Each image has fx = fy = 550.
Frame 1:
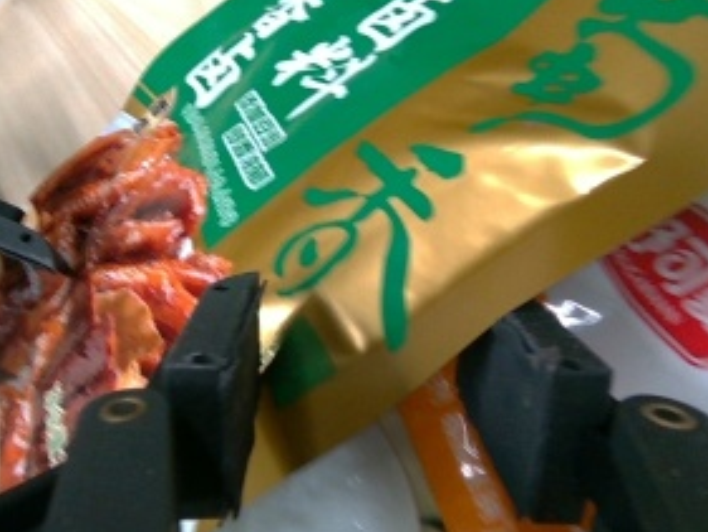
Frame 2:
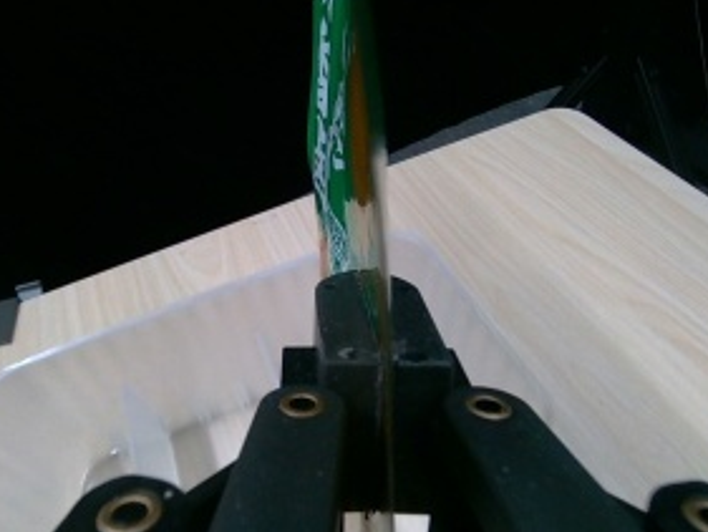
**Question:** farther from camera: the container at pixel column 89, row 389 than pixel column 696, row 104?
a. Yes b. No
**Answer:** b

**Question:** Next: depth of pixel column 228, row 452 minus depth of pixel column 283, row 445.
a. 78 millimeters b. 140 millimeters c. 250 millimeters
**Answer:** c

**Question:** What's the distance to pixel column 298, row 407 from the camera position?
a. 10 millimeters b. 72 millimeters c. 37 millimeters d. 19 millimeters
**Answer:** b

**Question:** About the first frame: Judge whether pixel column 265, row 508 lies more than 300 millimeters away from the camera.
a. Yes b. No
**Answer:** b

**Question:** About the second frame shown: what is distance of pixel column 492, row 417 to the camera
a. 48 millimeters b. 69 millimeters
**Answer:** b

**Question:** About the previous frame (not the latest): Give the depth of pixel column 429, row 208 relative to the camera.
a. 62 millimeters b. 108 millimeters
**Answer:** b

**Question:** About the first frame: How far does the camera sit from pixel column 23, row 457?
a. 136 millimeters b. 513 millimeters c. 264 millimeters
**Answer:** a

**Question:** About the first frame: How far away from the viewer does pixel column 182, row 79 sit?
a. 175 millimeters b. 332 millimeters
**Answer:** a

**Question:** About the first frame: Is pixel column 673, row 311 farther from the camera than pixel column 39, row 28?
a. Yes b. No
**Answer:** b

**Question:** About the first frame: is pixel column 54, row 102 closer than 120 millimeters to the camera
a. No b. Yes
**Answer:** a

